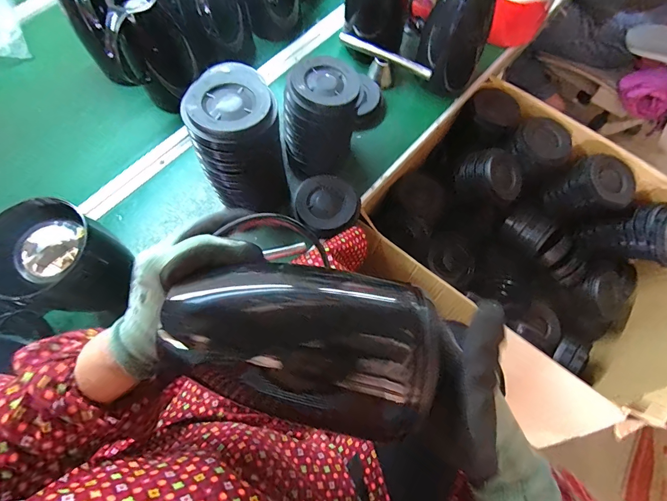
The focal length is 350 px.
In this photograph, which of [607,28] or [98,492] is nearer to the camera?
[98,492]

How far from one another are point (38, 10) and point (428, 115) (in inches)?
36.33

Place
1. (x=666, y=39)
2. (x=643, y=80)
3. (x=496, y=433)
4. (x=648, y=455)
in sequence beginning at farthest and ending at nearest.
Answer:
(x=648, y=455)
(x=643, y=80)
(x=666, y=39)
(x=496, y=433)

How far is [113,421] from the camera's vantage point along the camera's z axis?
0.293 m

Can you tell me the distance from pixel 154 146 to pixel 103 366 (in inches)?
20.21

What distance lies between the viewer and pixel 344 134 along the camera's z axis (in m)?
0.652

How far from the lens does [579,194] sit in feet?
2.460

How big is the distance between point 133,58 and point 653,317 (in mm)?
1184

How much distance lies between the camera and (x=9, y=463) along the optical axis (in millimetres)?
275

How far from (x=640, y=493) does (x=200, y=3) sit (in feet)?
5.722

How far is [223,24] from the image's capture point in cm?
67.5

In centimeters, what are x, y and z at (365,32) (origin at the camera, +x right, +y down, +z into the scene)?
(6.8, -45.8, 71.7)

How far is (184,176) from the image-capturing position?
68.2cm

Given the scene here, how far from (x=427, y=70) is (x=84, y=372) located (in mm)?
717

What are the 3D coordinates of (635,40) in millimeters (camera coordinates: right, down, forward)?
(772, -536, 852)

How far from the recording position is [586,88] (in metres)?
1.132

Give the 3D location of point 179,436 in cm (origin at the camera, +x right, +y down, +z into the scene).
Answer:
(-17.8, 21.4, 40.9)

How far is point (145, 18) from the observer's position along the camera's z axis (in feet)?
2.031

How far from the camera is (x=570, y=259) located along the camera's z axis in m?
0.741

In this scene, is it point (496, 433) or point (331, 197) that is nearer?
point (496, 433)

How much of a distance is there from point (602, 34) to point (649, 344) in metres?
0.946

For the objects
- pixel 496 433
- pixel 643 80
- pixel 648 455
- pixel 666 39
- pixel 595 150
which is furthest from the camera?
pixel 648 455

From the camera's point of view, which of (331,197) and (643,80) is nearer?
(331,197)
